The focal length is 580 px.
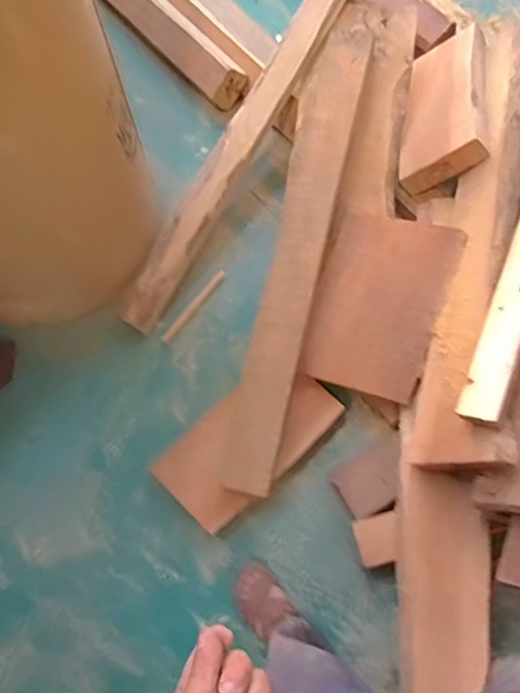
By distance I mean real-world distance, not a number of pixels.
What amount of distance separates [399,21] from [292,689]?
64.72 inches

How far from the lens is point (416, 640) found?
1.123 metres

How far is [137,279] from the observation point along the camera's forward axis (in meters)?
1.545

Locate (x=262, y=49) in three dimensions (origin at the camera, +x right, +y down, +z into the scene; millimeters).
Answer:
(10, -913, 1796)

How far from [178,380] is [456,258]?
76.2cm

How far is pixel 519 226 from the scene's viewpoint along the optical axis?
1.307 meters

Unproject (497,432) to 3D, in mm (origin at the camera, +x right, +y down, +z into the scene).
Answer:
(459, 167, 1095)

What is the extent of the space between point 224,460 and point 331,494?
266mm

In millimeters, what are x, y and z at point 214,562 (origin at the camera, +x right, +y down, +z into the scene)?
(-106, 500, 1319)

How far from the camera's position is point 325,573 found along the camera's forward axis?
4.248 ft

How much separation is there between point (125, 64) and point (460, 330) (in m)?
1.305

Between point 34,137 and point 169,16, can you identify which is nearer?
point 34,137

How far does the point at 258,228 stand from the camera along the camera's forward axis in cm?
168.6

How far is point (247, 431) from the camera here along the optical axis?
1.322 m

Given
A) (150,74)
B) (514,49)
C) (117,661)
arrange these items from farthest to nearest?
(150,74) > (514,49) > (117,661)

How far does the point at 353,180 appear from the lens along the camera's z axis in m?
1.487

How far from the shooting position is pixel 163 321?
1543 mm

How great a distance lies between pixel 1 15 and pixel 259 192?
87.7 cm

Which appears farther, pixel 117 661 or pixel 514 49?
pixel 514 49

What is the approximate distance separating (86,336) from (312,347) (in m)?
0.604

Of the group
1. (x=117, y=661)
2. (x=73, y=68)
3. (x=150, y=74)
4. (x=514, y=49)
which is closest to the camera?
(x=73, y=68)

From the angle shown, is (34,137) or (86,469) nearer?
(34,137)

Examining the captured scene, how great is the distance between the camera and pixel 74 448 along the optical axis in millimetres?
1450
